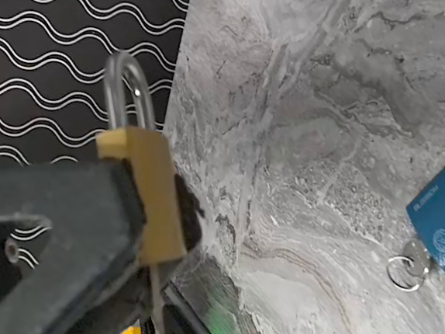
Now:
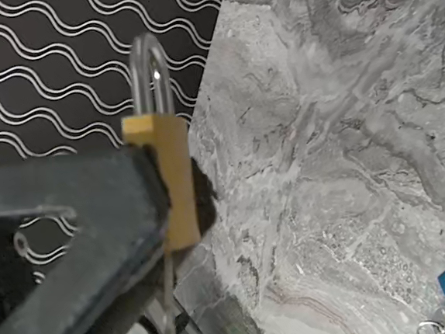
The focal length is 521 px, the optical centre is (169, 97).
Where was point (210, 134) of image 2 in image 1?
[189, 95]
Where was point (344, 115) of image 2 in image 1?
[314, 52]
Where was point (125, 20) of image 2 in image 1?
out of view
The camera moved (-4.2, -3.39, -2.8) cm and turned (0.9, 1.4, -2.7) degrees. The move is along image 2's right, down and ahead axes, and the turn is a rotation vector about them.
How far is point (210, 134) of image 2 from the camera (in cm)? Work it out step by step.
Same point in image 1: (189, 95)
Lens distortion: small
With the camera's turn undone = (189, 95) rotated by (-0.9, -1.4, 2.7) degrees = (176, 104)
Parallax in x = 176 - 210 = -34 px
Pixels from centre = 176 - 169 = 7 px
Depth = (focal length · move right - pixels from centre · move ahead) / parallax = (521 · (-4.2) - 7 · (-2.8)) / (-34) = (-2188.2 - (-19.6)) / (-34) = -2168.6 / (-34) = 63.8 cm
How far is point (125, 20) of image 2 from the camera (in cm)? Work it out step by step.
Same point in image 1: out of view, so can't triangulate
Depth ≈ 72.1 cm
